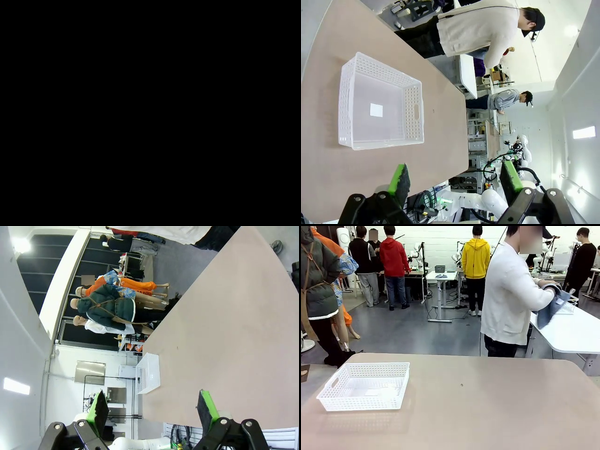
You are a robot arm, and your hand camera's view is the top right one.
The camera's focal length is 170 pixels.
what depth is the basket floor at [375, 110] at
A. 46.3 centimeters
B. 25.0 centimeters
A

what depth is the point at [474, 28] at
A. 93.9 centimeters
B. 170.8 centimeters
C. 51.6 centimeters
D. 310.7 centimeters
A

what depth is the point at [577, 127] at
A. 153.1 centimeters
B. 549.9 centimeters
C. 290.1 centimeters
C

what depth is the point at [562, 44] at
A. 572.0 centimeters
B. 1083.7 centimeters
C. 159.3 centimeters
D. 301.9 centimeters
D

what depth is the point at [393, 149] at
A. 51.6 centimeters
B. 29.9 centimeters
A

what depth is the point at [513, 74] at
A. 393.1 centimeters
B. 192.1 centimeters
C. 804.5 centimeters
A

